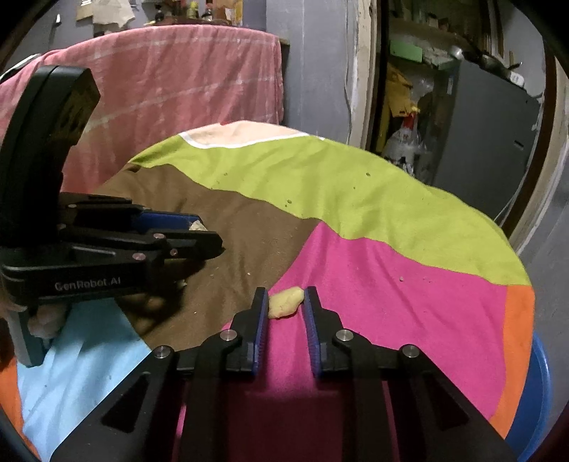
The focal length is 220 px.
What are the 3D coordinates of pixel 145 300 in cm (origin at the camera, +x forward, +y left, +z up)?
(11.2, 8.4, -3.9)

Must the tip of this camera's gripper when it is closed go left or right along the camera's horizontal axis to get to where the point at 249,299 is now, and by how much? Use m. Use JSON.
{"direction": "left", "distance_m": 0.020}

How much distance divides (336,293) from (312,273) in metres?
0.020

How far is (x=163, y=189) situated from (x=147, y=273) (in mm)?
157

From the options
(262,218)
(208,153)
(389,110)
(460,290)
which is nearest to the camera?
(460,290)

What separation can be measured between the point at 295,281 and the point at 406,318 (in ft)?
0.228

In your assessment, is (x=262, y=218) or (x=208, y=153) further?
(x=208, y=153)

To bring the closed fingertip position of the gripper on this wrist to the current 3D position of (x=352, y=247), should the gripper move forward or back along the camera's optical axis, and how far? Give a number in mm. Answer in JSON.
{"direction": "forward", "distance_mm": 19}

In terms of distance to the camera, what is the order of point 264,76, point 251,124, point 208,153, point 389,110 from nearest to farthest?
1. point 208,153
2. point 251,124
3. point 264,76
4. point 389,110

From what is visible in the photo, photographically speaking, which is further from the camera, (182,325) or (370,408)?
(182,325)

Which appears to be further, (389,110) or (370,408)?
(389,110)

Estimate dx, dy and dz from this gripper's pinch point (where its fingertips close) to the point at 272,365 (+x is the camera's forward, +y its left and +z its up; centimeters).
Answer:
(-3.9, 0.5, -2.4)

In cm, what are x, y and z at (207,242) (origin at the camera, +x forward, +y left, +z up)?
(14.0, 4.9, -0.4)

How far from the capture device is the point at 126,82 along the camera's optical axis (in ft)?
0.649

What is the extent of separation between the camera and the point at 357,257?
0.461ft

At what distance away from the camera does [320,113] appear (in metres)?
0.594

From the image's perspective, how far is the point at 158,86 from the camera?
24.9 cm

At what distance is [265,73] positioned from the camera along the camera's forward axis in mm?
443

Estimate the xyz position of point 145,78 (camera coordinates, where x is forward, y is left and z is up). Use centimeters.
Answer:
(22.1, 21.2, 24.6)

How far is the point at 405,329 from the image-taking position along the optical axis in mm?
98

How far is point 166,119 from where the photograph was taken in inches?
11.66

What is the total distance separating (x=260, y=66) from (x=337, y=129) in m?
0.307

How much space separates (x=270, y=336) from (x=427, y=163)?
4.208 feet

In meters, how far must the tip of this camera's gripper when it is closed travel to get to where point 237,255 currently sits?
0.043

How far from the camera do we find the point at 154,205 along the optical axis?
0.189 meters

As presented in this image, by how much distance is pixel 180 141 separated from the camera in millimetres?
274

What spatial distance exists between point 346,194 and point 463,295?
0.453 feet
